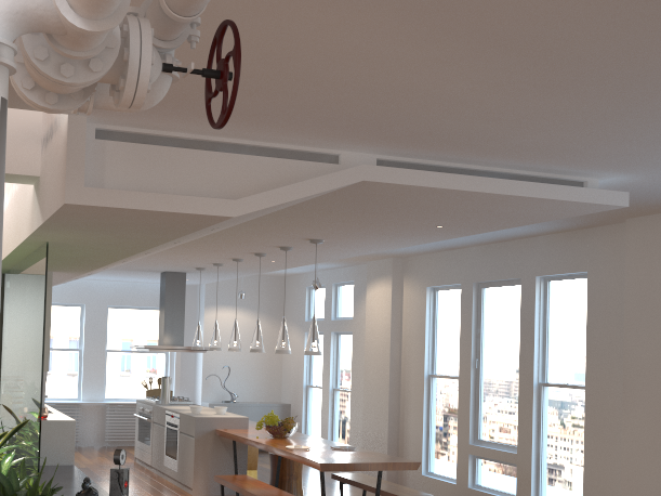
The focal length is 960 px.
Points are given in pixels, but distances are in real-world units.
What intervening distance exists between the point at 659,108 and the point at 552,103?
49 centimetres

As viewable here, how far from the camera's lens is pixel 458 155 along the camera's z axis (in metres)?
5.51

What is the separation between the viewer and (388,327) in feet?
37.7

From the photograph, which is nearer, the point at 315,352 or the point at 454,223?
the point at 454,223

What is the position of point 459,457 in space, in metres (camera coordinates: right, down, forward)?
(1.36, 2.21, 10.08)

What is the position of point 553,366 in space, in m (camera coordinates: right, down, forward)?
(2.06, 1.10, 8.95)

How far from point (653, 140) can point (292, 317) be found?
10092 mm

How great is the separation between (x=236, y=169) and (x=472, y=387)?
18.1 ft

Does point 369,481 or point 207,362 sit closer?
point 369,481

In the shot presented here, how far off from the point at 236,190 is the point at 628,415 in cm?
411

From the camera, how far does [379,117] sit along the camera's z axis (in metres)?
4.66

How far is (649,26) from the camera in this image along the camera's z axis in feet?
11.0

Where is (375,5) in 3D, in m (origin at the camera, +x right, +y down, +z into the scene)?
(0.14, -0.78, 3.18)

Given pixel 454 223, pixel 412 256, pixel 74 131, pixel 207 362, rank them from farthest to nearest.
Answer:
pixel 207 362
pixel 412 256
pixel 454 223
pixel 74 131

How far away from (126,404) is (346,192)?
9731mm

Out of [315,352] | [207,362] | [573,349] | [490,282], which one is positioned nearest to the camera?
[315,352]

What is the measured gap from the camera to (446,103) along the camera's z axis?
14.4 ft

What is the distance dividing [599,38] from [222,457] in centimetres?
751

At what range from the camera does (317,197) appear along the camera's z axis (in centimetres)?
597

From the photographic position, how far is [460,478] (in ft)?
32.9

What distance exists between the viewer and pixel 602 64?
3771mm

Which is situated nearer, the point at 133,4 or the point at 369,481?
the point at 133,4

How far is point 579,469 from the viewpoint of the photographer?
8.43 meters
